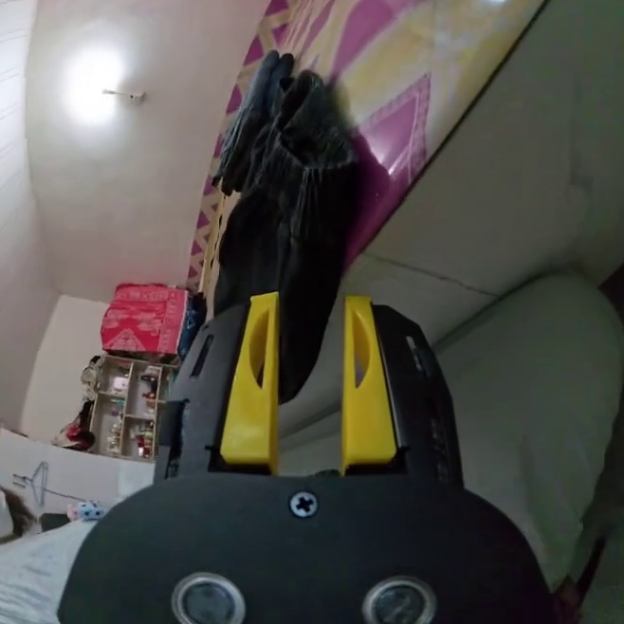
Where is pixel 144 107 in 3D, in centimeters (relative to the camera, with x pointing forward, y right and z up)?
(141.6, -127.8, 152.7)

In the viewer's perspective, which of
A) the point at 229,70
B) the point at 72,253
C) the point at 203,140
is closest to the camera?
the point at 229,70

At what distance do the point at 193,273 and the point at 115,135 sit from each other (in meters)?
1.77

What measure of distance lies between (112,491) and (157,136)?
3124 millimetres

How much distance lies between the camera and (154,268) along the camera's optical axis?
2833mm

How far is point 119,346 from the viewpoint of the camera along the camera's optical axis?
263.1 centimetres

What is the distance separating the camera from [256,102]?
41.1 centimetres

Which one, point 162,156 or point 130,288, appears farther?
point 130,288

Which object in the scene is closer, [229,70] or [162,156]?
[229,70]

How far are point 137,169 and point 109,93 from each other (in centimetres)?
72.4

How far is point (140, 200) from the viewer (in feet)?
6.84

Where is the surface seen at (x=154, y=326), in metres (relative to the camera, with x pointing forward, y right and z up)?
(2.838, -1.860, -0.190)

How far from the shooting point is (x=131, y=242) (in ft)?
8.04

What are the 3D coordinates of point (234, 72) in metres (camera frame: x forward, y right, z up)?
(1.344, -0.538, 1.641)

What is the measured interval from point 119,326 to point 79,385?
0.93 m

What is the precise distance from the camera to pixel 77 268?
255.7 cm

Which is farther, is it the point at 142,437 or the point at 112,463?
the point at 142,437

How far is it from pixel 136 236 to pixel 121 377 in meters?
1.68

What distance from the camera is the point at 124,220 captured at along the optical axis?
87.38 inches

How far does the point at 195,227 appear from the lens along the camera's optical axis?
244.3 centimetres

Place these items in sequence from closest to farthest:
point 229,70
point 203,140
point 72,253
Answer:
1. point 229,70
2. point 203,140
3. point 72,253

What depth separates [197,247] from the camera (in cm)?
266.9

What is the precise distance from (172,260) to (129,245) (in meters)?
0.52
